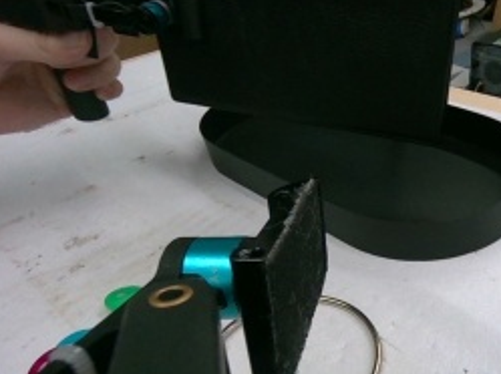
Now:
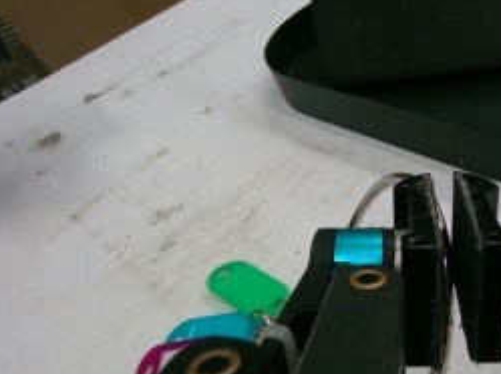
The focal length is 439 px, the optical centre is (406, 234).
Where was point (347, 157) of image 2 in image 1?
[249, 215]
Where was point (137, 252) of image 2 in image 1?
[46, 270]
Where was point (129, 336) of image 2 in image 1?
[21, 339]
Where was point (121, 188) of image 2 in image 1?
[44, 213]
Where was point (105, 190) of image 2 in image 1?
[27, 213]
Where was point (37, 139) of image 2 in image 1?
out of view
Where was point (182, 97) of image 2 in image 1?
[120, 143]
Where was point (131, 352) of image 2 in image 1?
[20, 352]
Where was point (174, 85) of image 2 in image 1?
[115, 131]
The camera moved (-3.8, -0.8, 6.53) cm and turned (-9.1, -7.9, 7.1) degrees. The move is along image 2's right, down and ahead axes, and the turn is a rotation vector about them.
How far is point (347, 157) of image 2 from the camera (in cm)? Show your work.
Match in image 1: (249, 215)
Lens distortion: small
Without the rotation = (249, 215) rotated by (9.1, 7.9, -7.1) degrees = (307, 162)
Disparity in x = 307 - 347 = -40 px
Pixels from centre = 307 - 406 = -99 px
Depth = (focal length * move right - pixels from centre * move ahead) / disparity = (439 * (-3.8) - (-99) * 6.53) / (-40) = (-1668.2 - (-646.47)) / (-40) = -1021.73 / (-40) = 25.5 cm
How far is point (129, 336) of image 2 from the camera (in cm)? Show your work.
Match in image 1: (21, 339)
Lens distortion: small
Without the rotation = (21, 339) rotated by (9.1, 7.9, -7.1) degrees = (136, 298)
Disparity in y = 298 - 336 = -38 px
Pixels from centre = 298 - 234 = 64 px
Depth = (focal length * move down - pixels from centre * move ahead) / disparity = (439 * (-0.8) - 64 * 6.53) / (-38) = (-351.2 - 417.92) / (-38) = -769.12 / (-38) = 20.2 cm
